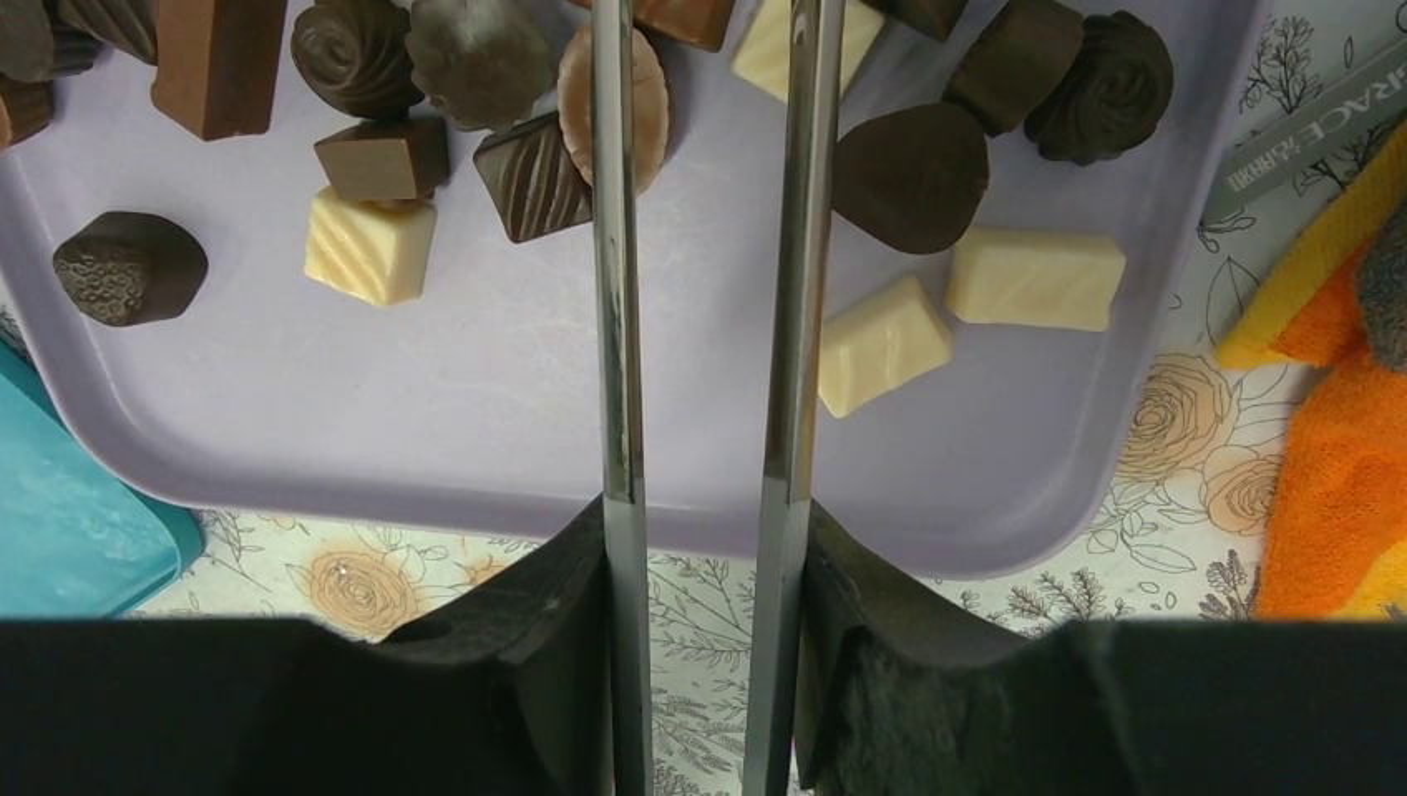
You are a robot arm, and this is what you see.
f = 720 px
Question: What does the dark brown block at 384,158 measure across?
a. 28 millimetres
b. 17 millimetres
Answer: b. 17 millimetres

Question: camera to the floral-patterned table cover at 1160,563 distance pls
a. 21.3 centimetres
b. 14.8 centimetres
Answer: a. 21.3 centimetres

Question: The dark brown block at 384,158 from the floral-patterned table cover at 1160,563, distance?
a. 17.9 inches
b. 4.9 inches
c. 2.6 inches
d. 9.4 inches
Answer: d. 9.4 inches

